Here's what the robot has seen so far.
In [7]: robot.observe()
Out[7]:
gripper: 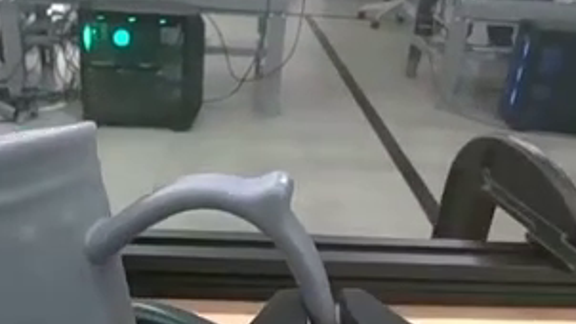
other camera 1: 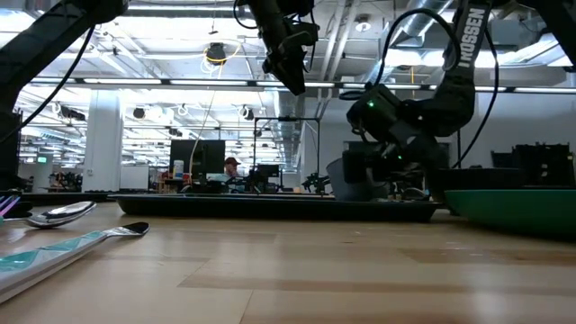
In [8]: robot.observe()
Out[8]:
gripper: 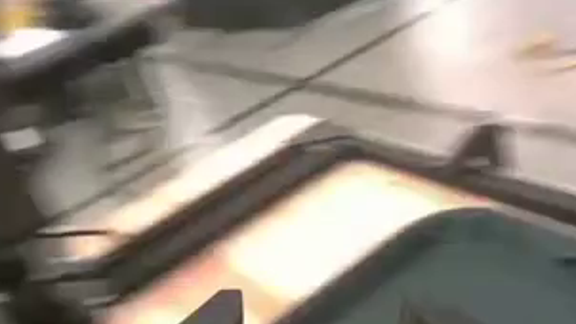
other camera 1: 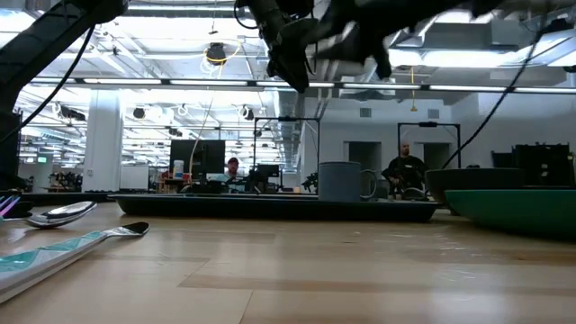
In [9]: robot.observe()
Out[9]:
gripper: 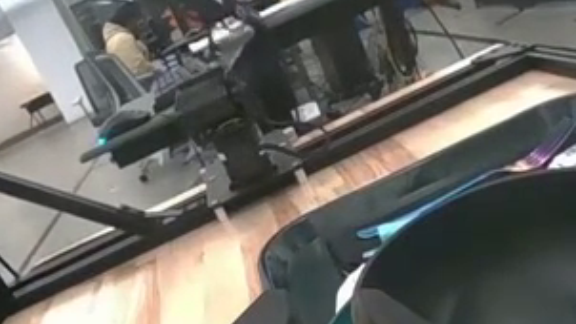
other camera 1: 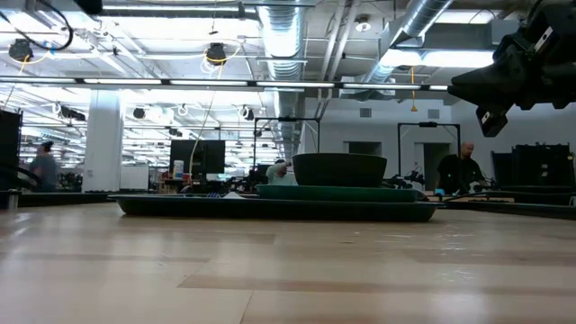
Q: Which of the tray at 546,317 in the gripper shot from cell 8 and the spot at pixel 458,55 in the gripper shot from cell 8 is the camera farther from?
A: spot at pixel 458,55 in the gripper shot from cell 8
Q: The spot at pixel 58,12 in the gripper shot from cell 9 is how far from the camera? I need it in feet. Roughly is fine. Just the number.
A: 14
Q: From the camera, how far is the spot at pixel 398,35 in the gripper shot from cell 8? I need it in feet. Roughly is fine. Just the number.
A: 13
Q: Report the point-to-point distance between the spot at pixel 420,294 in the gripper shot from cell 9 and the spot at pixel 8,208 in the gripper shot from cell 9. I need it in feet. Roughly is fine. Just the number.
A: 2
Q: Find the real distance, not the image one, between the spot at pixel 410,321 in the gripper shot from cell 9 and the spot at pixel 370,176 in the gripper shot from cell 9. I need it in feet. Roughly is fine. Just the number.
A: 2
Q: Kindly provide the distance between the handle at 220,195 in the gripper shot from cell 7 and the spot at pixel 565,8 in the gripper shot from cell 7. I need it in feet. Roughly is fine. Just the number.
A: 11
